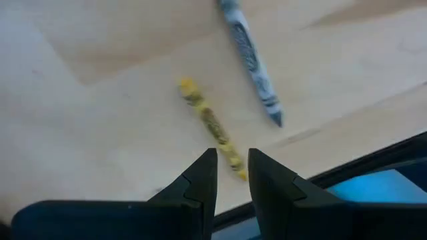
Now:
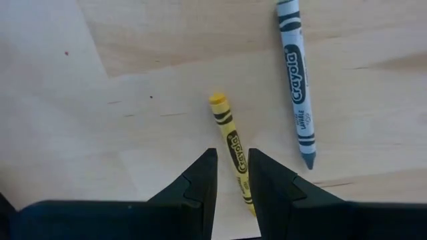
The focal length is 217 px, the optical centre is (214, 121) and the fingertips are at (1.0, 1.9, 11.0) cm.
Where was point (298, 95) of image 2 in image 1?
[252, 64]
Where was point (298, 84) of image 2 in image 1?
[249, 54]
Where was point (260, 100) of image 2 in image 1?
[222, 75]
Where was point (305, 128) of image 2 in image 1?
[266, 91]
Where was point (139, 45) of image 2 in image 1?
[103, 52]
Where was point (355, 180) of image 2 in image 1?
[322, 127]
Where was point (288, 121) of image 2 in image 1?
[251, 88]
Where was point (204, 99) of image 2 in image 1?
[173, 86]
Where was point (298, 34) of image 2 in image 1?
[238, 11]
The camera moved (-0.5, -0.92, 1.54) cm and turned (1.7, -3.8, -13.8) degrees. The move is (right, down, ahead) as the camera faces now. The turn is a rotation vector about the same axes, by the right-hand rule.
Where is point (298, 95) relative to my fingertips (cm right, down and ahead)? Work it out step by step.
In image 1: (252, 64)
Lens distortion: small
Corrected for the turn = (252, 64) rotated by (-1.7, 3.8, 13.8) degrees = (279, 82)
Parallax in x = 279 - 298 = -19 px
Pixels from centre = 279 - 214 = 65 px
Depth = (focal length * move right - pixels from centre * move ahead) / parallax = (217 * (-0.5) - 65 * 1.54) / (-19) = (-108.5 - 100.1) / (-19) = -208.6 / (-19) = 11.0 cm
Right of the camera = (x - centre x) * depth / focal length = (298 - 214) * 11.0 / 217 = 4.3 cm
Down from the camera = (y - centre y) * depth / focal length = (95 - 121) * 11.0 / 217 = -1.3 cm
From the fingertips = (right, down, depth) - fingertips = (4.3, -1.3, 11.0) - (1.0, 1.9, 11.0) = (3.3, -3.2, 0.0) cm
If I closed now, would that point be between the fingertips? no
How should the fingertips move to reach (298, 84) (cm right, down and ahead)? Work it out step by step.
In image 1: (249, 54)
Lens distortion: small
Corrected for the turn = (249, 54) rotated by (-1.7, 3.8, 13.8) degrees = (278, 72)
Parallax in x = 278 - 298 = -20 px
Pixels from centre = 278 - 214 = 64 px
Depth = (focal length * move right - pixels from centre * move ahead) / parallax = (217 * (-0.5) - 64 * 1.54) / (-20) = (-108.5 - 98.56) / (-20) = -207.06 / (-20) = 10.4 cm
Right of the camera = (x - centre x) * depth / focal length = (298 - 214) * 10.4 / 217 = 4.0 cm
Down from the camera = (y - centre y) * depth / focal length = (84 - 121) * 10.4 / 217 = -1.8 cm
From the fingertips = (right, down, depth) - fingertips = (4.0, -1.8, 10.4) - (1.0, 1.9, 11.0) = (3.0, -3.7, -0.6) cm
If I closed now, would that point be between the fingertips? no
